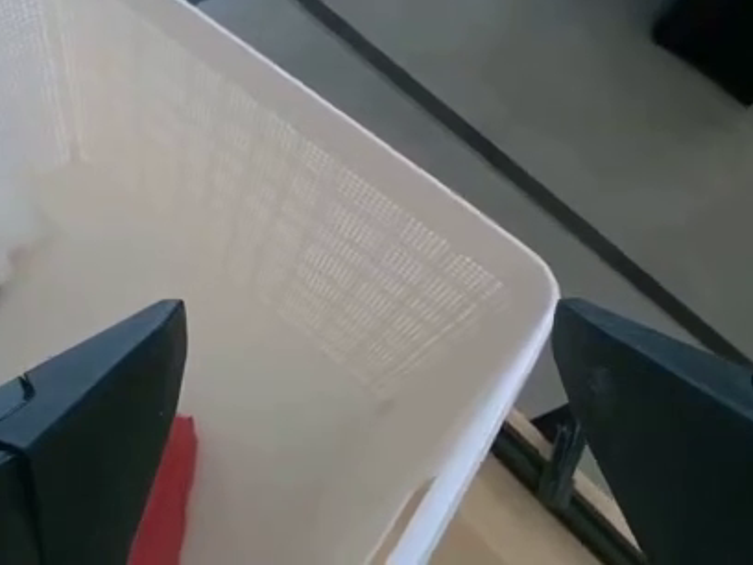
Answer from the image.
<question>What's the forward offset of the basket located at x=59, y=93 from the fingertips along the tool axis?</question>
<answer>~34.3 cm</answer>
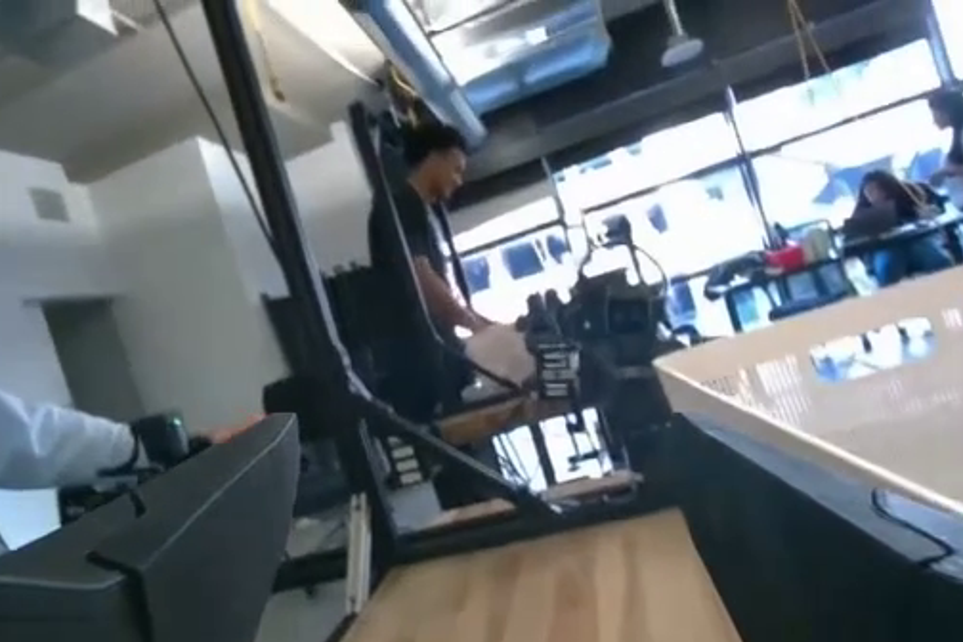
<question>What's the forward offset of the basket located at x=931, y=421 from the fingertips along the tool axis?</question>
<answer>~28.0 cm</answer>
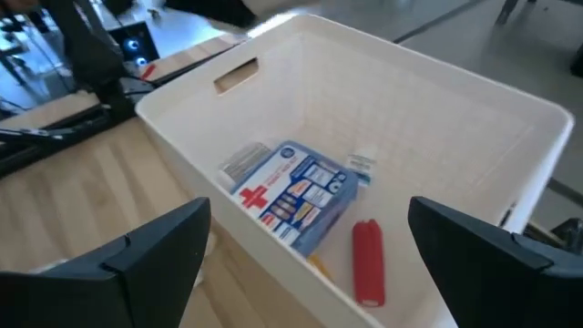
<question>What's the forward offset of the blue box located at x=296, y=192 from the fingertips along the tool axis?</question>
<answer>~26.3 cm</answer>
